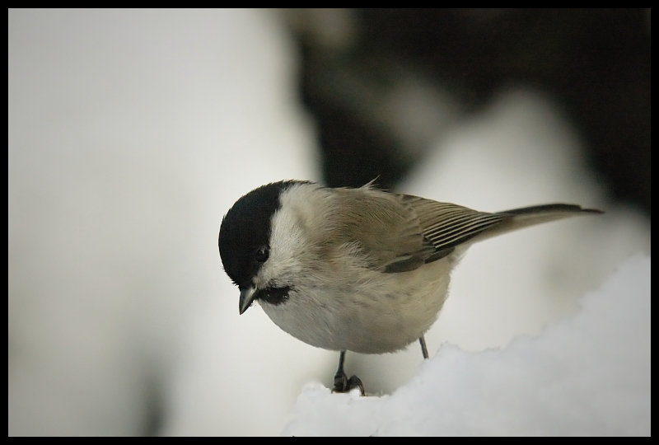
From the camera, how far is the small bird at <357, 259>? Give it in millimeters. 234 mm
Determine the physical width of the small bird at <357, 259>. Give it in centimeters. 6.0 cm
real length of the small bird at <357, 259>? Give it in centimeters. 11.2 cm
